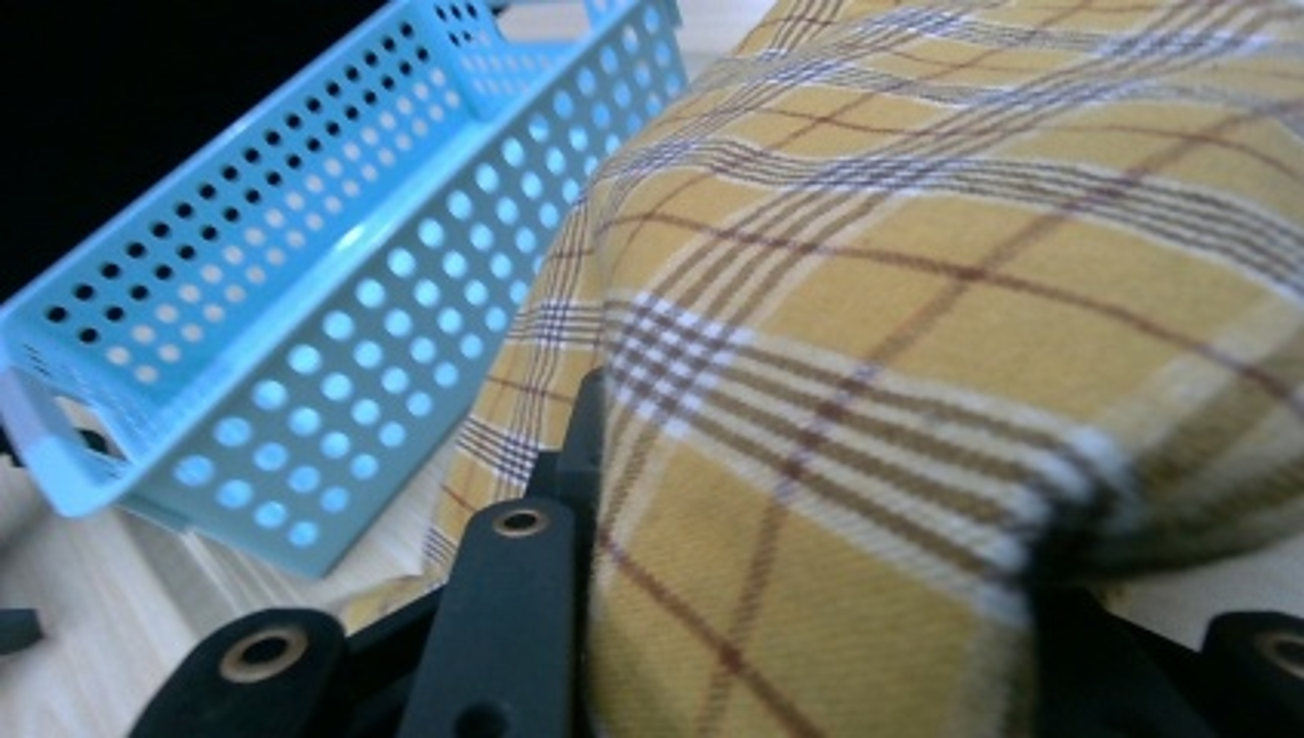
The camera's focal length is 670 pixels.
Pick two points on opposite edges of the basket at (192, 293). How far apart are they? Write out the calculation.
Physical span ≈ 27.6 cm
Edges: (68, 514), (673, 39)
Apparent span = √((673 - 68)² + (514 - 39)²) = 769 px
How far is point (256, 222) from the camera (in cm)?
37.0
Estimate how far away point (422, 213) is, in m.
0.229
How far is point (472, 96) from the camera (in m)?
0.437
